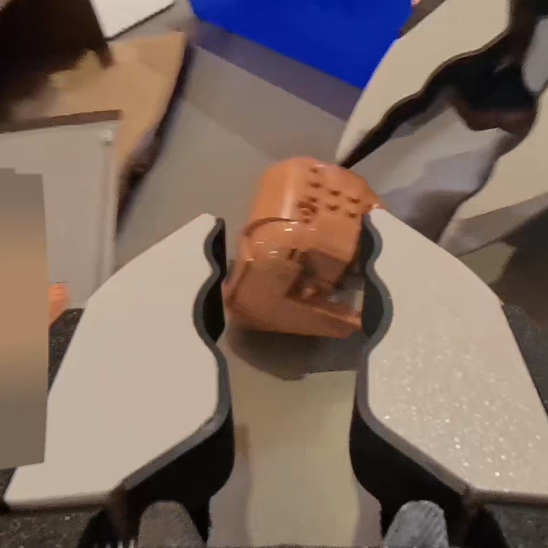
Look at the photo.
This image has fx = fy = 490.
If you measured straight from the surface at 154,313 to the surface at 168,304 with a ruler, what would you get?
approximately 3 mm

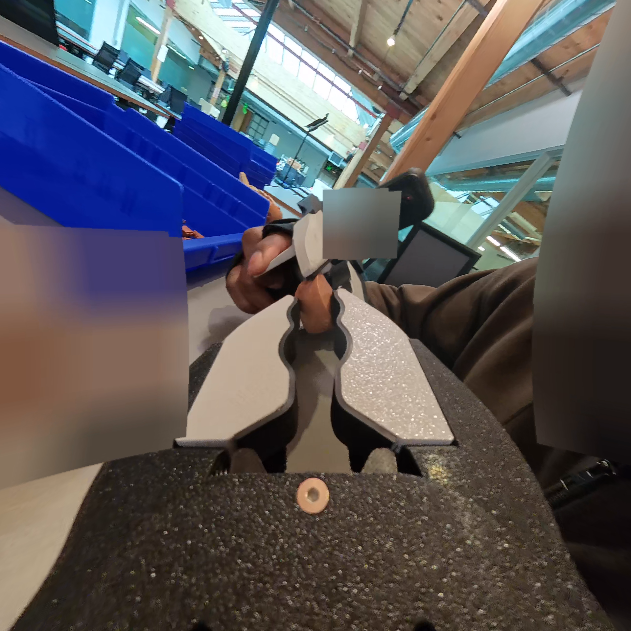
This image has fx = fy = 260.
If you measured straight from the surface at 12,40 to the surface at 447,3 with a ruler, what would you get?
approximately 4230 mm

